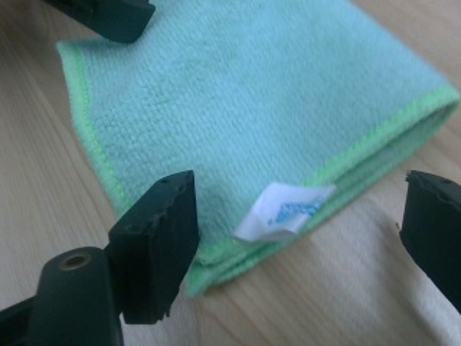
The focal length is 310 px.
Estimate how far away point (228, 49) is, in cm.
11.6
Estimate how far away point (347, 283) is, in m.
0.109
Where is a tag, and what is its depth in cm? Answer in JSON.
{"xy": [287, 203], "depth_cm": 10.5}
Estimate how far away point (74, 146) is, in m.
0.150
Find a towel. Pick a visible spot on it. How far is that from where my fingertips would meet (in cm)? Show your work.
Where the fingertips would meet: pixel (298, 191), depth ≈ 11.2 cm
Towel: pixel (261, 91), depth ≈ 10.6 cm
Forward = object depth - fingertip depth = 10.6 - 11.2 = -0.6 cm
Right of the fingertips ≈ -1.3 cm
Down from the fingertips ≈ -3.4 cm
Distance = sqrt(forward^2 + right^2 + down^2) = sqrt((-0.6)^2 + (-1.3)^2 + (-3.4)^2) = 3.7 cm
